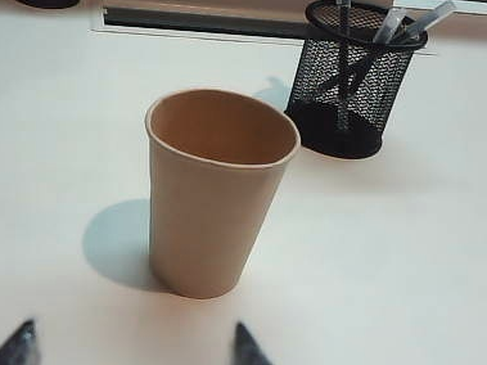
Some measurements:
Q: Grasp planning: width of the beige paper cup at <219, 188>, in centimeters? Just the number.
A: 6.1
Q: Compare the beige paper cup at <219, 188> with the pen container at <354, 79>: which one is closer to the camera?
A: beige paper cup
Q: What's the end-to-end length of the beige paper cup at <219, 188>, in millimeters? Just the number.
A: 110
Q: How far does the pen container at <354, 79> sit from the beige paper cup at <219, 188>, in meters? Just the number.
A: 0.200
